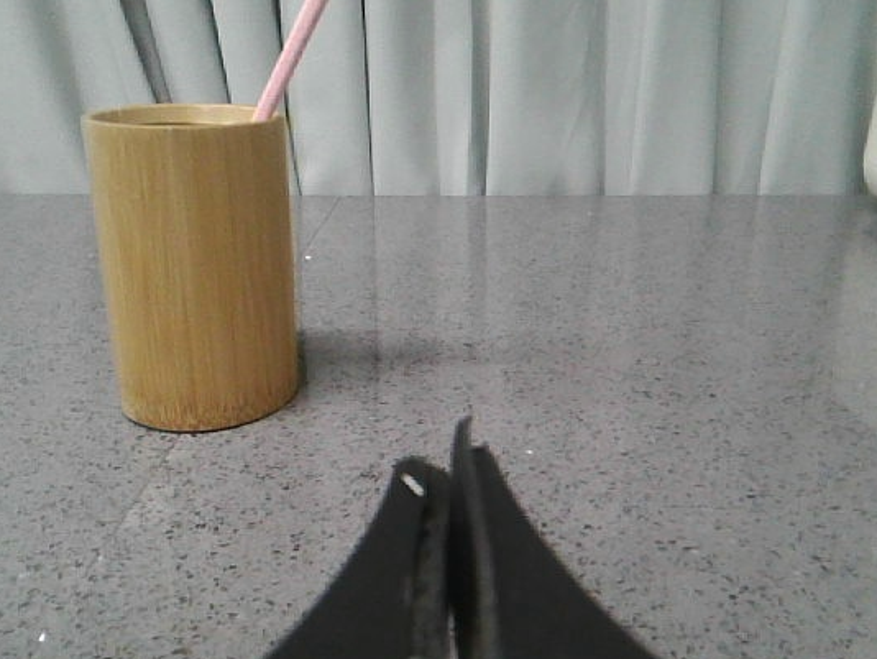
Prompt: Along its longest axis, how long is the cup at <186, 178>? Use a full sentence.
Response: The longest measurement of the cup at <186, 178> is around 14.9 centimeters.

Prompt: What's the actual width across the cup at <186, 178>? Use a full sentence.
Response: Edge to edge, the cup at <186, 178> spans 7.9 centimeters.

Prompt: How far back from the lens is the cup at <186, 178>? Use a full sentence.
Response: In camera coordinates, the cup at <186, 178> has a depth of 31.3 centimeters.

